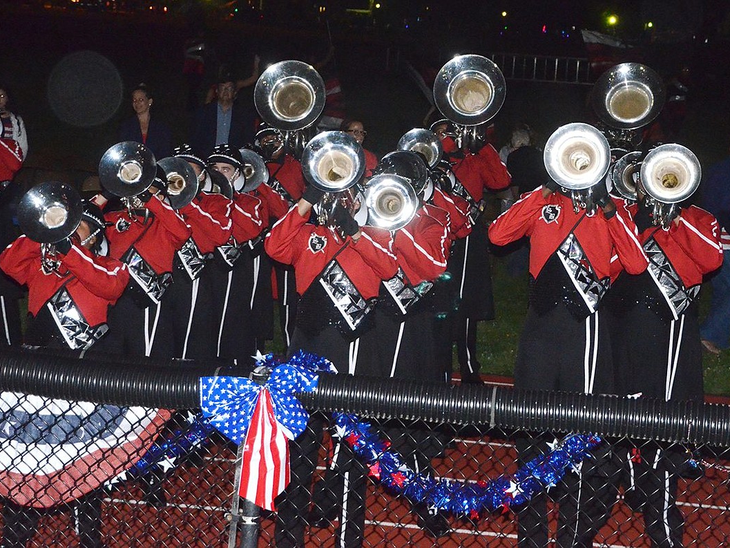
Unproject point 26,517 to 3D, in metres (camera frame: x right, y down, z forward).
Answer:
(-1.19, 0.86, 3.59)

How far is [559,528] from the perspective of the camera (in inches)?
168

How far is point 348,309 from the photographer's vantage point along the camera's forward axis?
5020 mm

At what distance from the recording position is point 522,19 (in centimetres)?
2833

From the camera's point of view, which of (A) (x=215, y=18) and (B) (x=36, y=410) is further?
(A) (x=215, y=18)

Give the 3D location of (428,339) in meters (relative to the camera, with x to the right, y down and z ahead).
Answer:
(0.35, 0.36, 5.63)

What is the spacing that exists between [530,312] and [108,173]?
8.53 feet

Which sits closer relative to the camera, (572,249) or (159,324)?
(572,249)

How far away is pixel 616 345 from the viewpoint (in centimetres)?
520

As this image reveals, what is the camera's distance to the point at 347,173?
5.01m

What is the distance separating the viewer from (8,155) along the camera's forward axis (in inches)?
291

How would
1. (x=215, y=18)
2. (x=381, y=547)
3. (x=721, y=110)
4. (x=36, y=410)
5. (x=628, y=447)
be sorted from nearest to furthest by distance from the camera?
(x=36, y=410), (x=628, y=447), (x=381, y=547), (x=721, y=110), (x=215, y=18)

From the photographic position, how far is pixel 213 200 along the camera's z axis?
651 cm

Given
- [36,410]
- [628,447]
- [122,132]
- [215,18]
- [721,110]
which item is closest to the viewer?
[36,410]

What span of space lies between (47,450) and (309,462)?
2.55 feet

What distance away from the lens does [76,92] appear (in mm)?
22430

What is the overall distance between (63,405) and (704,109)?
76.2 feet

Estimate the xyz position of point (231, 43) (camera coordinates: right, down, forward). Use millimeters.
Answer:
(-2737, -4723, 20885)

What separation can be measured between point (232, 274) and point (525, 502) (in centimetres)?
397

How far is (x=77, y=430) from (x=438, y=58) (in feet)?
71.9

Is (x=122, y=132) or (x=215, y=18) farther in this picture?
(x=215, y=18)

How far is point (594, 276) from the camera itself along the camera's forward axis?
4883 mm

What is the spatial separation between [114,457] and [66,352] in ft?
1.03
